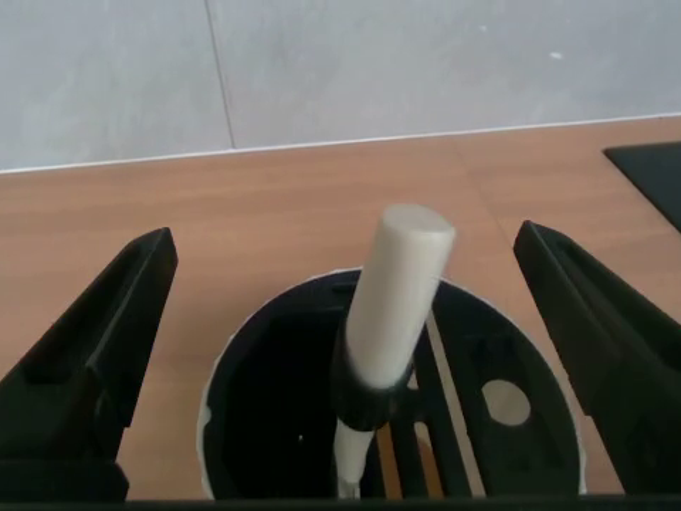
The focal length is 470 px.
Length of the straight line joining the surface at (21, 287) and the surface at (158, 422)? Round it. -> 9 inches
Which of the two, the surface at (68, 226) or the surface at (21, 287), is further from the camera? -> the surface at (68, 226)
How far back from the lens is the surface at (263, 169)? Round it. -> 24 inches
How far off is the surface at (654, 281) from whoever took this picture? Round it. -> 19 inches
